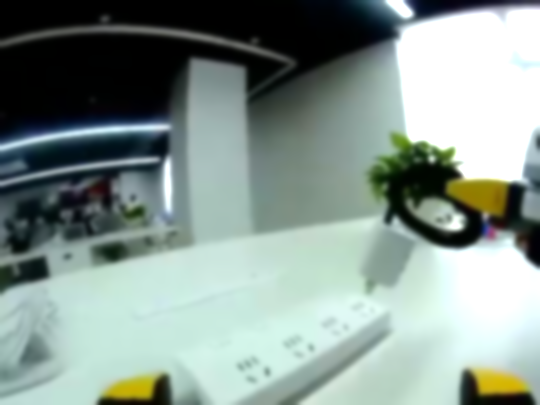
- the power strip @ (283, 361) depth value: 0.18 m.
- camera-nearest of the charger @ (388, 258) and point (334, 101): The charger @ (388, 258).
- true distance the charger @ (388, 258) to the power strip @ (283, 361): 0.11 m.
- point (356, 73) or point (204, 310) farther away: Point (356, 73).
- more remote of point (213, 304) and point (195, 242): Point (195, 242).
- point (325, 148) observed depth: 2.92 m.
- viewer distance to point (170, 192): 3.06 m.
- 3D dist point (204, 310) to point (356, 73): 2.84 m.
